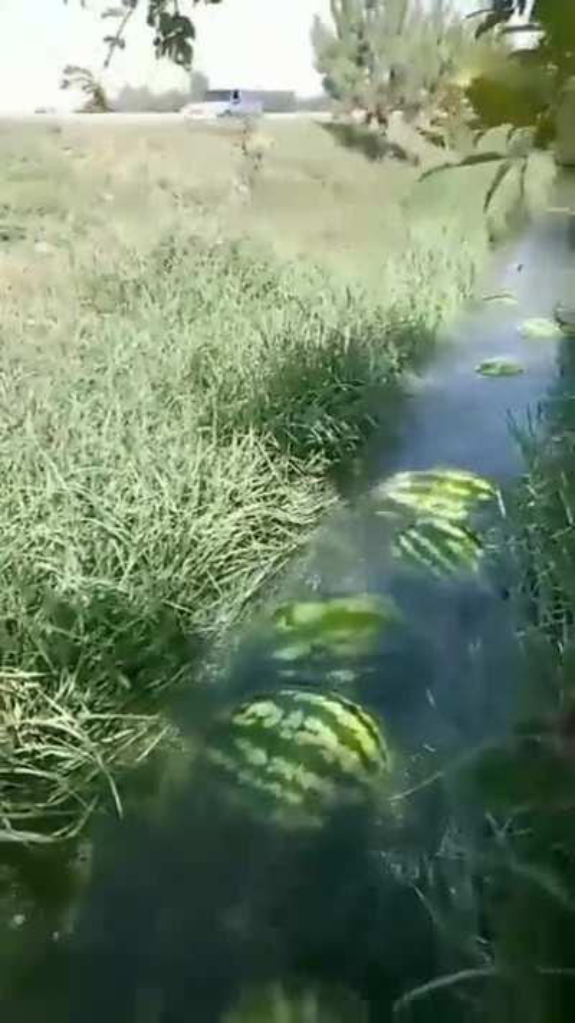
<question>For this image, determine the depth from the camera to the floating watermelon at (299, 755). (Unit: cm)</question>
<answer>288.7 cm</answer>
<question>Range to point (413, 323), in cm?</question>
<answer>356.9 cm</answer>
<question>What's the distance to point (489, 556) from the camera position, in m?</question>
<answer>3.272 m</answer>
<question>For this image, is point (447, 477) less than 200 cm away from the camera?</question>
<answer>No</answer>
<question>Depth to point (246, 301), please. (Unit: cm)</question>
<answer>342.2 cm</answer>
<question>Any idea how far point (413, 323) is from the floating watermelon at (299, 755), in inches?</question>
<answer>41.5 in</answer>
